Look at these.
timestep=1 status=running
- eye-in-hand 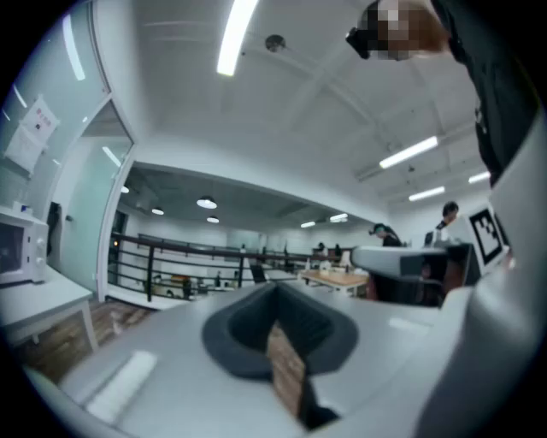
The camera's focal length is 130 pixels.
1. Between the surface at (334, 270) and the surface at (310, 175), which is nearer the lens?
the surface at (334, 270)
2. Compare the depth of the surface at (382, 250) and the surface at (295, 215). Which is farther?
the surface at (295, 215)
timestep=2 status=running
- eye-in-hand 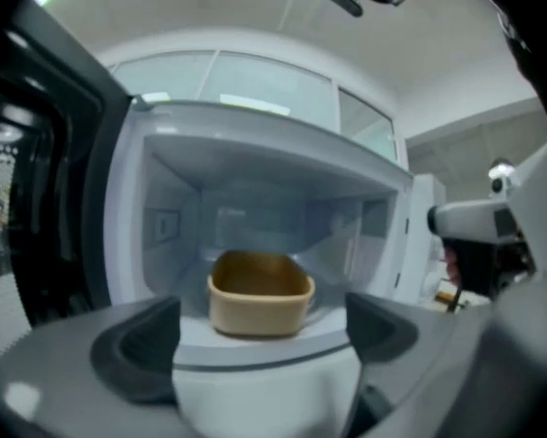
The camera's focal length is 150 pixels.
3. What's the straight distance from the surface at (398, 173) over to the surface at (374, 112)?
1.94 metres
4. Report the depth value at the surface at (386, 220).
0.18 metres
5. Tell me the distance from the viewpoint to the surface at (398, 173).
0.15 metres
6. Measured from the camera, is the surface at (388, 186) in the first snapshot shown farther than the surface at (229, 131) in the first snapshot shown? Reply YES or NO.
YES
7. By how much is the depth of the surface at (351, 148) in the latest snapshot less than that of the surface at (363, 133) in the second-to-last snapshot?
2.18 metres
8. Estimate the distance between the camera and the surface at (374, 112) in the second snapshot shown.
1.30 metres
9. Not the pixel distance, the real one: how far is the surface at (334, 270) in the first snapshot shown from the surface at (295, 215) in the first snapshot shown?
5.86 metres
